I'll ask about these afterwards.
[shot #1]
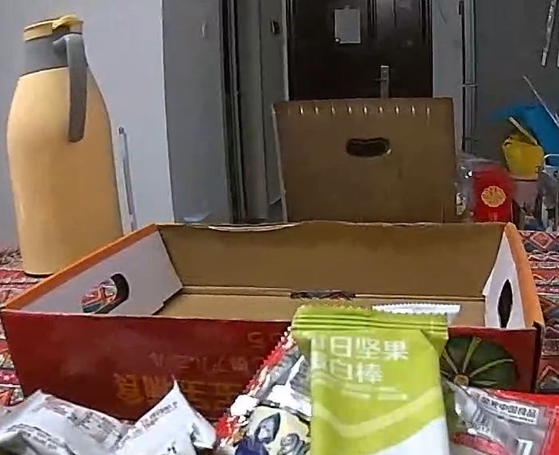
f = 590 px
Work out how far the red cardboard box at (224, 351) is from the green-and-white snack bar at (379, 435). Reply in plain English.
Looks like 178 mm.

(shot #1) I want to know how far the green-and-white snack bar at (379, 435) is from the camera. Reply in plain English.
It's roughly 135 mm from the lens.

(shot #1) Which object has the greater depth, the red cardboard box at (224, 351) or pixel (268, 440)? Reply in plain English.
The red cardboard box at (224, 351) is farther.

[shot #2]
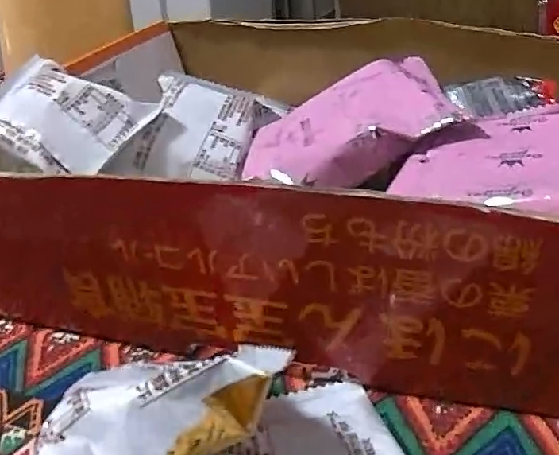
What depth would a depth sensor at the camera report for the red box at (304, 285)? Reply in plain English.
Roughly 158 mm from the viewpoint.

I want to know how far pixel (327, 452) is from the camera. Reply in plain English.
Roughly 133 mm from the viewpoint.

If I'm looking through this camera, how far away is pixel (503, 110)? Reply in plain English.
I'd estimate 226 mm.

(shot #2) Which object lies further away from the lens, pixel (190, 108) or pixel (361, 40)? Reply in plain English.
That would be pixel (361, 40).

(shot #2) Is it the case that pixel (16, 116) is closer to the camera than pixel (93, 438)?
no

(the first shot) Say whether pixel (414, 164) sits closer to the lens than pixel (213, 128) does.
yes

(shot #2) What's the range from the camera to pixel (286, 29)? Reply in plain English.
Somewhere near 357 mm.

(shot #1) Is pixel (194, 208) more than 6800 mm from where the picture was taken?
no

